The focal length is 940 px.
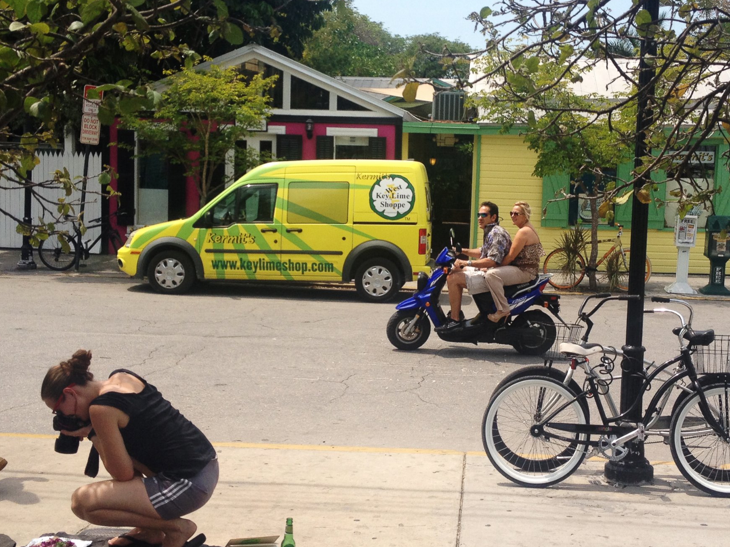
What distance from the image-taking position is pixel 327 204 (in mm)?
14797

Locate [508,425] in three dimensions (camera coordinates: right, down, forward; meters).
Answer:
(0.93, 0.99, 6.07)

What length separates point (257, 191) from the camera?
14950mm

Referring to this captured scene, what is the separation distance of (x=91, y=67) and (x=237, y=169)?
3.64 meters

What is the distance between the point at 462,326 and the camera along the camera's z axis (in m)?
10.6

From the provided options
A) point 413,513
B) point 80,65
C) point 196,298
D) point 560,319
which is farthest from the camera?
point 196,298

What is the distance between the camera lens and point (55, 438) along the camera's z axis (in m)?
7.06

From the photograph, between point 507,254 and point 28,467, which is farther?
point 507,254

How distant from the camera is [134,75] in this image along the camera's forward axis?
778 inches

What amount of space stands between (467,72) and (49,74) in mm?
2166

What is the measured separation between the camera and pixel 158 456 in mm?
4335

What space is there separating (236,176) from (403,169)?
594 centimetres

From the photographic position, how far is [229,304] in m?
14.2

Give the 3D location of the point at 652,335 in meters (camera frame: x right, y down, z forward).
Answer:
(3.74, 0.80, 12.12)

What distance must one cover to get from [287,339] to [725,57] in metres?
7.39

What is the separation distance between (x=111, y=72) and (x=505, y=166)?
8.91 m

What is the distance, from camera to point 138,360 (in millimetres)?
9925

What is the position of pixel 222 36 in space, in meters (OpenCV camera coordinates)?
(-0.59, -0.98, 3.88)

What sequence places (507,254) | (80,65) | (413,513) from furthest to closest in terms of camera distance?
(507,254) > (413,513) > (80,65)

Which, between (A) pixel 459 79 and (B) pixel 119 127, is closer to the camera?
(A) pixel 459 79

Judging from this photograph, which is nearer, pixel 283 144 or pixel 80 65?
pixel 80 65

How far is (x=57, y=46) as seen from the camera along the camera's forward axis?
4.10 metres

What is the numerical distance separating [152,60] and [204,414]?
15.2 meters
